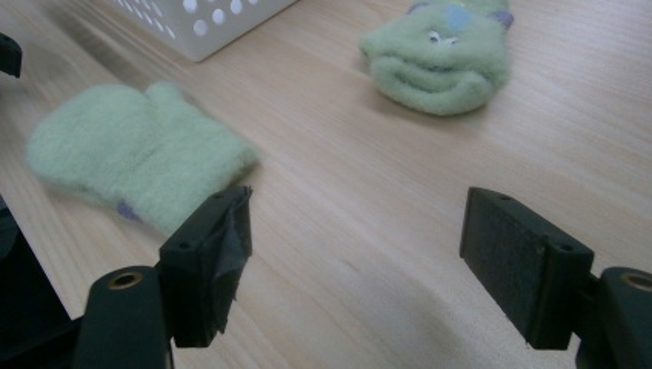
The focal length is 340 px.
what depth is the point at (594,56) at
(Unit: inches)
I'd say 7.7 inches.

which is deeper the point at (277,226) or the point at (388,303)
The point at (277,226), I'd say.

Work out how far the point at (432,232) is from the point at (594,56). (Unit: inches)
About 6.1 inches apart.

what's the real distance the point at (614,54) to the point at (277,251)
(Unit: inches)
Close to 8.7 inches.

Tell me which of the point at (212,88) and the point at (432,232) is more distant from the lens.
It would be the point at (212,88).

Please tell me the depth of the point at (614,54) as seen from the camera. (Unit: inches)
About 7.6 inches from the camera.

